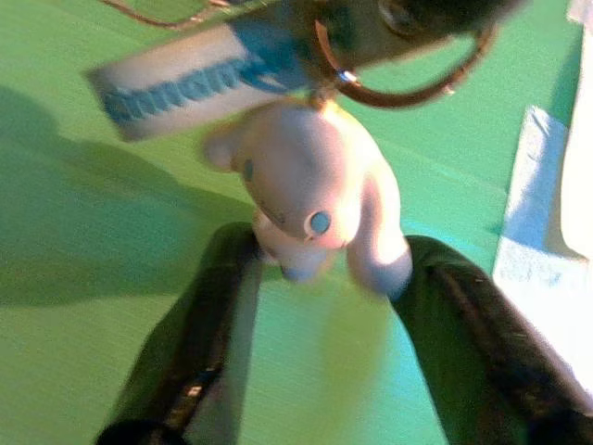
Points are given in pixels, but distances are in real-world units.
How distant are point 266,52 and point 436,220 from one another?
0.100 meters

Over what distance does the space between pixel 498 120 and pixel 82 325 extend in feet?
0.565

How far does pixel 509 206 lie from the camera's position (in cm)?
14.6

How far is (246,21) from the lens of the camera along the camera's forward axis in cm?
6.4

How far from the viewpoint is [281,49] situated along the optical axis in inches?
2.45

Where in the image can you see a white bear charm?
(315, 199)

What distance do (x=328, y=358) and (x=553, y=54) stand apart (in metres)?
0.173

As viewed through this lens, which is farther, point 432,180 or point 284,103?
point 432,180

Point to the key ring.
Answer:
(408, 88)

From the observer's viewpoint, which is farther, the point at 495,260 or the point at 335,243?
the point at 495,260

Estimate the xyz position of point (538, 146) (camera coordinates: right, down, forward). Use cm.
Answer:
(10.2, -3.0, 15.7)

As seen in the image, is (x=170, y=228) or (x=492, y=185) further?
(x=492, y=185)

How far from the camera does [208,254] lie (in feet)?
0.281

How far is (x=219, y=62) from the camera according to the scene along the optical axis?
63 mm

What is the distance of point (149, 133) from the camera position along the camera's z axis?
6.9 cm

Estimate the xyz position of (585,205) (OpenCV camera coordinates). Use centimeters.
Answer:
(11.7, -0.5, 15.0)

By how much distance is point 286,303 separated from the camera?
11.6 centimetres

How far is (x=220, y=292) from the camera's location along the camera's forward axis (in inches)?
2.69

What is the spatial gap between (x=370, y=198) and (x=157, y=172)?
0.254 ft
